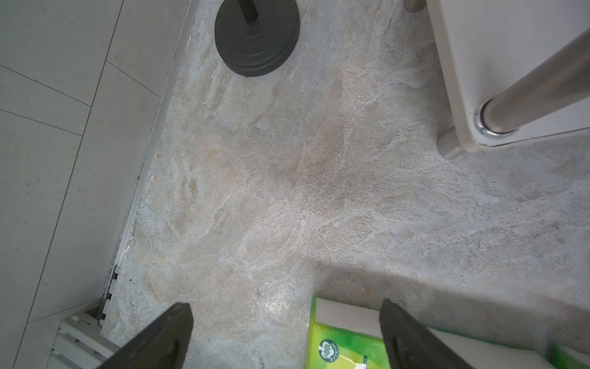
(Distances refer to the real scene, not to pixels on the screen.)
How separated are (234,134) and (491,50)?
251mm

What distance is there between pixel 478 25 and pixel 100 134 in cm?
41.7

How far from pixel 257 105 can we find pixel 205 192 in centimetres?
12.4

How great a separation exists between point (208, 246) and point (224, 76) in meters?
0.209

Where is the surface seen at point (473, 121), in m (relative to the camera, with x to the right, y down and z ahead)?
(0.140, -0.050, 0.155)

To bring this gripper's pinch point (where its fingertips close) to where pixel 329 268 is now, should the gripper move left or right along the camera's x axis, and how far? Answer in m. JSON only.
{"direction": "right", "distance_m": 0.047}

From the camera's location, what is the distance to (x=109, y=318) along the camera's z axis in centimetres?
28.1

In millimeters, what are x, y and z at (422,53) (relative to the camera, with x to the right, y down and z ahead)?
(149, -143, 227)

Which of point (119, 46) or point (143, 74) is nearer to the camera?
point (119, 46)

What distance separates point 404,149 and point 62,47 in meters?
0.387

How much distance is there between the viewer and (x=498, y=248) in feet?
0.654

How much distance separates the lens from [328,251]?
0.760 ft

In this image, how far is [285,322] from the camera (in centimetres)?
23.5

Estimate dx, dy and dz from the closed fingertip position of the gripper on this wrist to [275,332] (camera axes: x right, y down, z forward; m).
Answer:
(-0.013, 0.100, 0.142)

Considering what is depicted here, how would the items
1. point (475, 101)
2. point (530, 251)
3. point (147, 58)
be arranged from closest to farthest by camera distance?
point (475, 101) → point (530, 251) → point (147, 58)

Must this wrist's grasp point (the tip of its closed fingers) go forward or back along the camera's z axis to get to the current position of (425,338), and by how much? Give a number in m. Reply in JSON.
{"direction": "back", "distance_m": 0.028}

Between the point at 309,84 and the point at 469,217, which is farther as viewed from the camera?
the point at 309,84

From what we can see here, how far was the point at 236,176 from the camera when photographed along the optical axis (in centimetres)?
26.1

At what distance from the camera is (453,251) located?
20.7 centimetres

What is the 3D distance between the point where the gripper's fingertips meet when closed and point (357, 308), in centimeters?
14.7

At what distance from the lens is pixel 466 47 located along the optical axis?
16.1 cm

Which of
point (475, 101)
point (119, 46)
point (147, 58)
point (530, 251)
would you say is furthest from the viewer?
point (147, 58)

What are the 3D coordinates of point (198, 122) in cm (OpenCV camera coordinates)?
(-11.9, -8.8, 27.7)

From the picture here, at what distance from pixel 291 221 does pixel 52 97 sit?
296 millimetres

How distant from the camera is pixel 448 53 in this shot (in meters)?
0.166

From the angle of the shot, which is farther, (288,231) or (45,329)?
(45,329)

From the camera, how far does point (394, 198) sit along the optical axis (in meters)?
0.222
